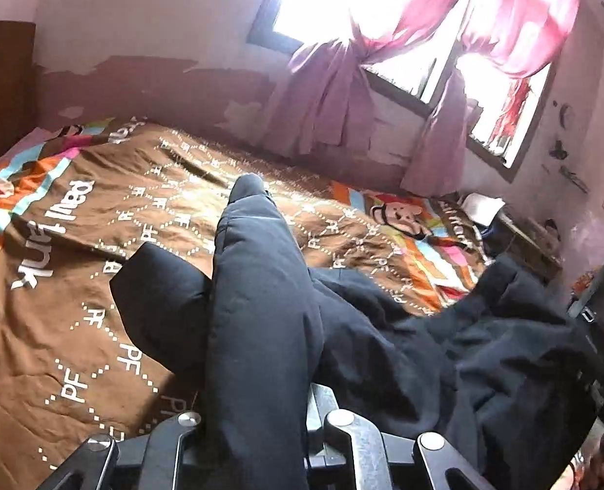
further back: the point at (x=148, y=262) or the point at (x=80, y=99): The point at (x=80, y=99).
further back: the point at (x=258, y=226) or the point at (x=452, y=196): The point at (x=452, y=196).
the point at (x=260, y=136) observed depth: 116.9 centimetres.
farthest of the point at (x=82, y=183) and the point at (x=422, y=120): The point at (x=422, y=120).
